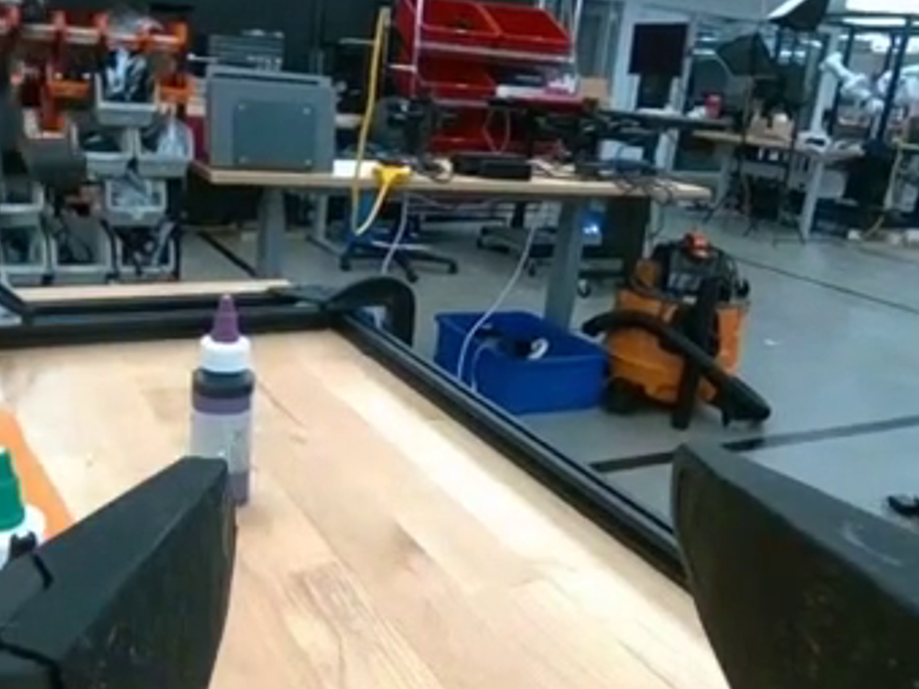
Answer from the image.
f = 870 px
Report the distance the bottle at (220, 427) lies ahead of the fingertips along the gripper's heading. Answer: 34.3 centimetres.
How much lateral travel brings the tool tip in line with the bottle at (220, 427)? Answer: Left: 9.8 centimetres.
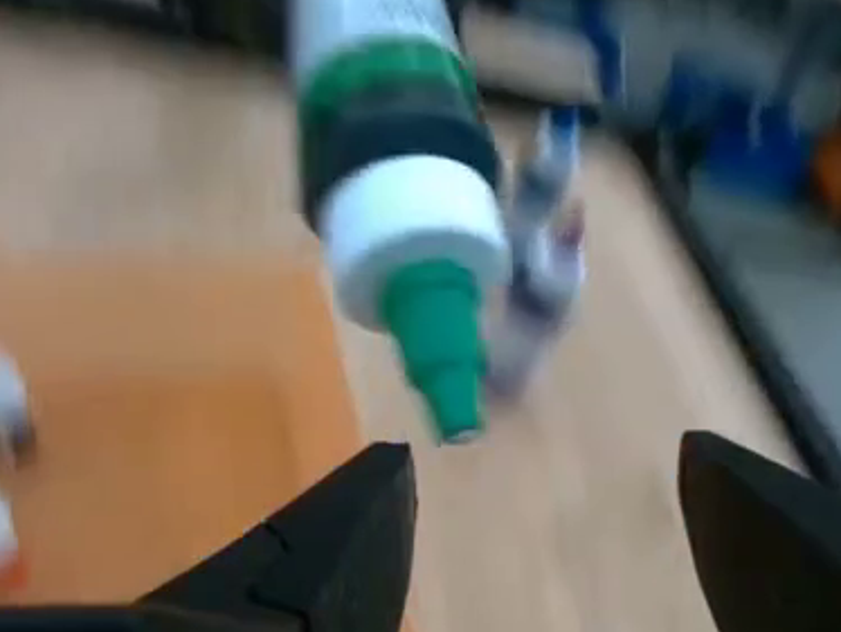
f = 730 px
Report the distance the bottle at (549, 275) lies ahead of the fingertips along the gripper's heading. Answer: 25.0 centimetres.
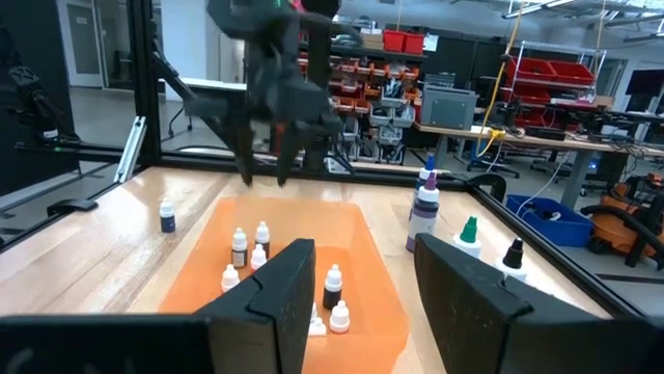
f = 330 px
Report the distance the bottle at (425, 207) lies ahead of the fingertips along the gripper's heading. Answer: 33.5 centimetres.
